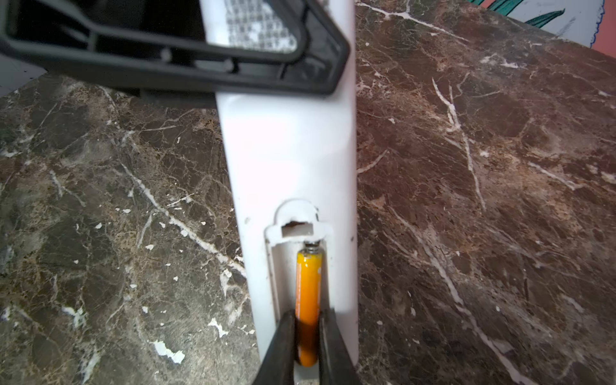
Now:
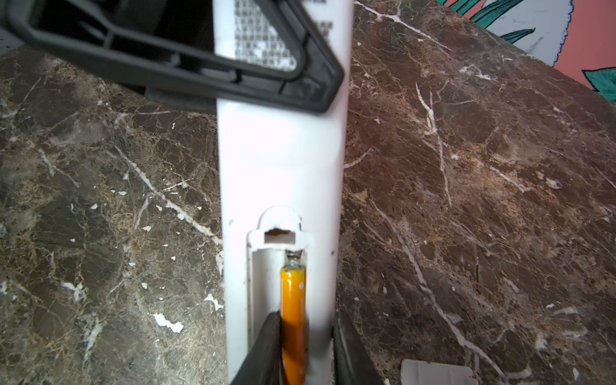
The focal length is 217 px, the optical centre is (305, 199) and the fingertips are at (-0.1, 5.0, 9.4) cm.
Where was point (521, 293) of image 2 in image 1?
[588, 314]
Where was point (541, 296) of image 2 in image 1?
[614, 318]
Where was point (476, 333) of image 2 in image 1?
[534, 366]
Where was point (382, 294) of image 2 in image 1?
[410, 316]
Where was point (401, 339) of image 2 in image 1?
[437, 373]
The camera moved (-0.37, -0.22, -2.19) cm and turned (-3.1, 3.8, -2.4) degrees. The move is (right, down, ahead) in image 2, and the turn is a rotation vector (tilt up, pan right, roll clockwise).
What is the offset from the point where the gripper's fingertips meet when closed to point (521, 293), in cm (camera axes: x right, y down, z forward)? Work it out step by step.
Same point in image 1: (588, 314)
Lens distortion: small
Corrected for the turn = (588, 314) rotated by (3.1, -3.8, 2.4) degrees = (541, 302)
Disparity in x = 541 - 521 = 20 px
Pixels from centre = 541 - 305 = 236 px
Depth = (focal length * move right - pixels from centre * move ahead) / disparity = (217 * (-0.37) - 236 * (-2.19)) / 20 = (-80.29 - (-516.84)) / 20 = 436.55 / 20 = 21.8 cm
Right of the camera: about 21.9 cm
Down from the camera: about 8.9 cm
From the fingertips = (right, down, depth) - fingertips = (21.9, 8.9, 21.8) - (-0.1, 5.0, 9.4) = (22.0, 3.9, 12.4) cm
Between the fingers? no
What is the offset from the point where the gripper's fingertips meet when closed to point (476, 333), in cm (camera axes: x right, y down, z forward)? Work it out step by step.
Same point in image 1: (534, 366)
Lens distortion: small, but non-square pixels can throw off triangulation
Depth: about 19.8 cm
Right of the camera: about 15.7 cm
Down from the camera: about 11.5 cm
From the fingertips = (right, down, depth) - fingertips = (15.7, 11.5, 19.8) - (-0.1, 5.0, 9.4) = (15.8, 6.5, 10.4) cm
Between the fingers? no
